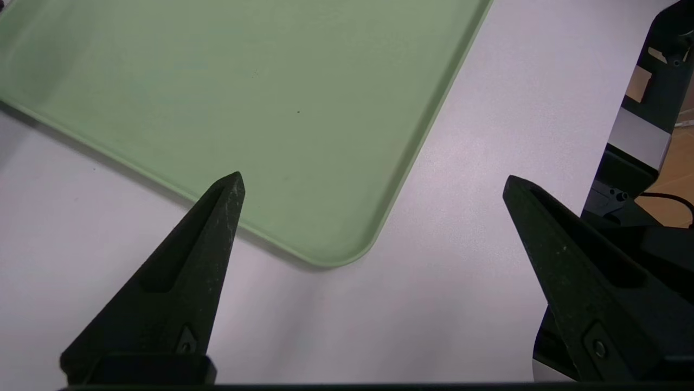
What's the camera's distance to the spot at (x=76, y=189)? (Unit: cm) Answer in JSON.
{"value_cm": 21.8}
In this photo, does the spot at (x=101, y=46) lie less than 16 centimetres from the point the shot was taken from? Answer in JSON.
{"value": false}
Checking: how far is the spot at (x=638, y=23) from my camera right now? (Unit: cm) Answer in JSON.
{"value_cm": 30.7}
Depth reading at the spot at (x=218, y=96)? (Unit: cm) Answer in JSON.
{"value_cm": 23.7}
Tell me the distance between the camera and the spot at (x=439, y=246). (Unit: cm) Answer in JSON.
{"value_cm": 25.1}
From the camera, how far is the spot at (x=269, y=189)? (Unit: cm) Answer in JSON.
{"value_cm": 23.5}
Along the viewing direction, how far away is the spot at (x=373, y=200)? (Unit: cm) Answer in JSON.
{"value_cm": 24.5}
